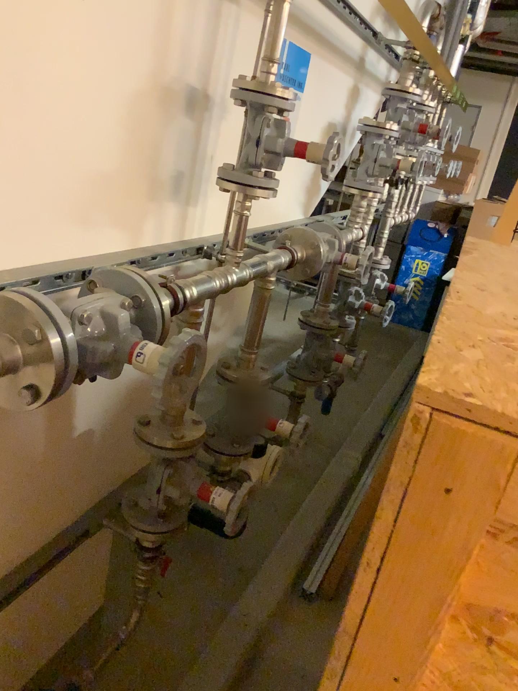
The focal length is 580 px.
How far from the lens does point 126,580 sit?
1574 millimetres

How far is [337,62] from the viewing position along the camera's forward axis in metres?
2.13

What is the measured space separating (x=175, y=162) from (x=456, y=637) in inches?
45.1

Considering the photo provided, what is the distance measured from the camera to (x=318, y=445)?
10.0 ft

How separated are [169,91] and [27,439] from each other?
2.59ft

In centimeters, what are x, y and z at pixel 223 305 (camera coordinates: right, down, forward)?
(-11, -11, 188)

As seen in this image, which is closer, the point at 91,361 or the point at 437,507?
the point at 437,507

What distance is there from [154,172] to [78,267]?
1.05 ft

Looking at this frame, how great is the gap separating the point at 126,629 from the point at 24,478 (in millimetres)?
603

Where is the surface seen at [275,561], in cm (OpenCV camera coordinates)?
(6, 82, 212)

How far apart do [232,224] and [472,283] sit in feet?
2.73

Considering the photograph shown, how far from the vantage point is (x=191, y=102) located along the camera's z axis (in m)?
1.32

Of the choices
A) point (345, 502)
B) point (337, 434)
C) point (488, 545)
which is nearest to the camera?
point (488, 545)

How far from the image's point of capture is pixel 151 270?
3.90ft

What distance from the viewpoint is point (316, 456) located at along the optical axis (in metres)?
2.97

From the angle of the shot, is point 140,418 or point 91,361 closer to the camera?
point 91,361

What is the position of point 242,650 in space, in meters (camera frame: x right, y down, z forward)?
(-0.05, 0.94, 1.72)

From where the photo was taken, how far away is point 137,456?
160cm

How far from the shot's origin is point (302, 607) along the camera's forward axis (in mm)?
2070

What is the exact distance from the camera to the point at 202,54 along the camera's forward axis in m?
1.29

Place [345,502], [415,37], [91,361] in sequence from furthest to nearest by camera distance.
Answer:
1. [345,502]
2. [415,37]
3. [91,361]

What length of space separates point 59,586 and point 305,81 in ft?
5.52

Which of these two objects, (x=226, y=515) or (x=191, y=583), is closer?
(x=226, y=515)
